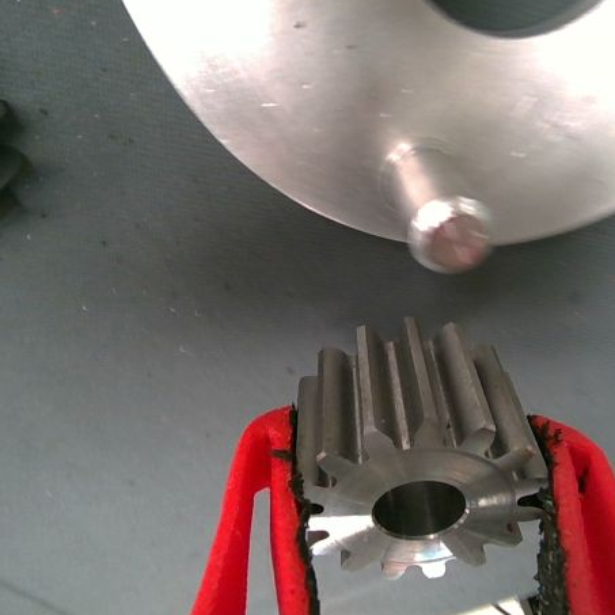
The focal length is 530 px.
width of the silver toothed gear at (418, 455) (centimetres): 3.6
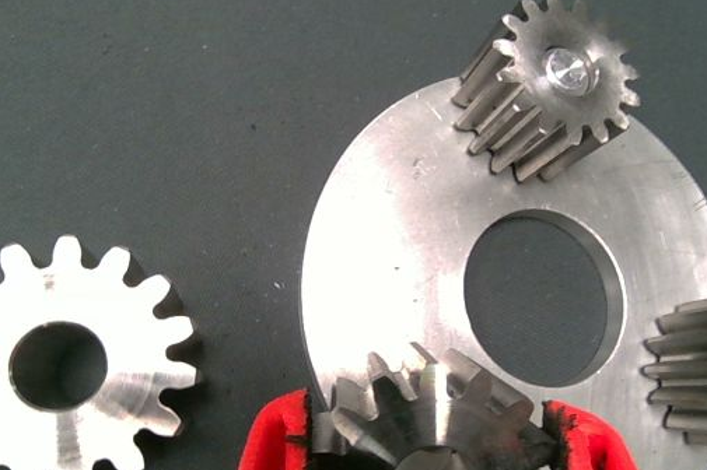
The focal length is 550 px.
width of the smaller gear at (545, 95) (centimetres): 4.9
